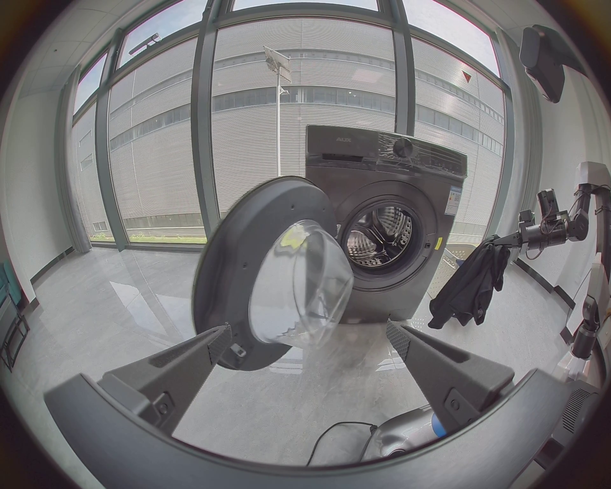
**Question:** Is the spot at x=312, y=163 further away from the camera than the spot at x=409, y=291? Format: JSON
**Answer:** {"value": false}

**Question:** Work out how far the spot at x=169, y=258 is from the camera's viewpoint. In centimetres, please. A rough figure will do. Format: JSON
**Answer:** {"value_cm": 131}

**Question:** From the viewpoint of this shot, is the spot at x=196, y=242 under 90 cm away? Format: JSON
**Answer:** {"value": false}

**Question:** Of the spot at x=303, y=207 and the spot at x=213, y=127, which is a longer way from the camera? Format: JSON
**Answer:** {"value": "spot at x=213, y=127"}

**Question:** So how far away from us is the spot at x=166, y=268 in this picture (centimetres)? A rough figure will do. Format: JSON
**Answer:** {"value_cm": 118}

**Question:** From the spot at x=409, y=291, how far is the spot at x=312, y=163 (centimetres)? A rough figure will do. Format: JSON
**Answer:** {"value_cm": 67}

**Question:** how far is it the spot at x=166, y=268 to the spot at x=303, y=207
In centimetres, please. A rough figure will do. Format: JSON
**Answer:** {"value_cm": 152}

